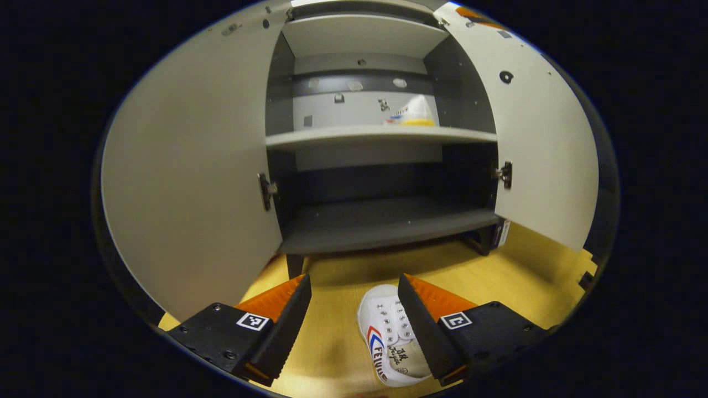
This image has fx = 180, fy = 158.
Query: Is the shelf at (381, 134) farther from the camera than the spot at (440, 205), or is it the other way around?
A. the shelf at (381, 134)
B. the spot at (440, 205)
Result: B
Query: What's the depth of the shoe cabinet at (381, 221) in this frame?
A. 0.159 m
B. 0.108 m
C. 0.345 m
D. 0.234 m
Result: C
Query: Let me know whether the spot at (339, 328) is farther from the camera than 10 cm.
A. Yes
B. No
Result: A
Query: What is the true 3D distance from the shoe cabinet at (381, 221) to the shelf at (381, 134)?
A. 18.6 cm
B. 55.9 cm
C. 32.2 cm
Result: A
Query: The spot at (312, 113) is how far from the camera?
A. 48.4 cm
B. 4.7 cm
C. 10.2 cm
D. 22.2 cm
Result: A
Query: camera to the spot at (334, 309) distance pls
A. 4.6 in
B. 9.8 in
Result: B
